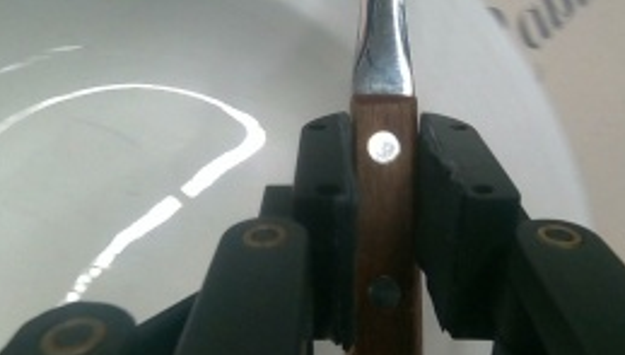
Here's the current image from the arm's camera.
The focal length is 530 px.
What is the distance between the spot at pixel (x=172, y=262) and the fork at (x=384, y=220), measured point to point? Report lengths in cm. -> 6.2
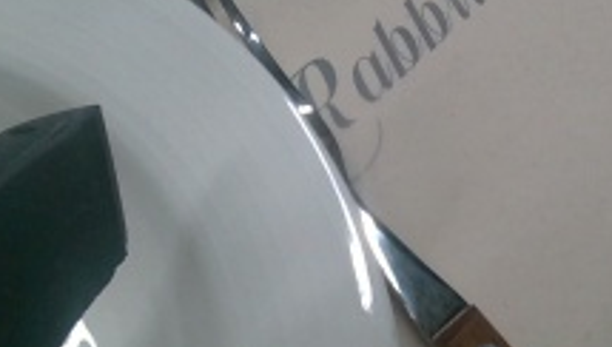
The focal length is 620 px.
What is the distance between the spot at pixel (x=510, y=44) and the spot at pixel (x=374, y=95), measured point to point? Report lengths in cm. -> 4.6
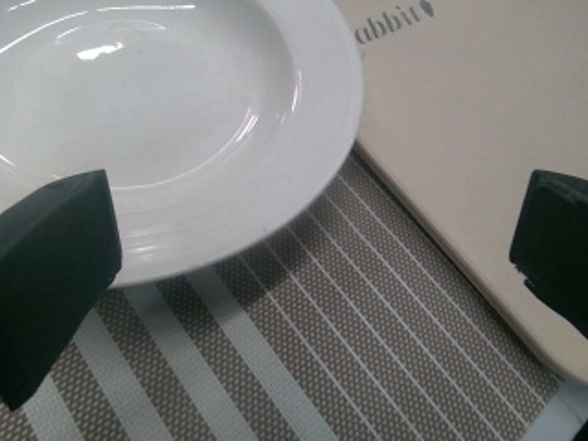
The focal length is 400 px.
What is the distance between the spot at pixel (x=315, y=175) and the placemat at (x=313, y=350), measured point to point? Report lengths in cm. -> 6.8
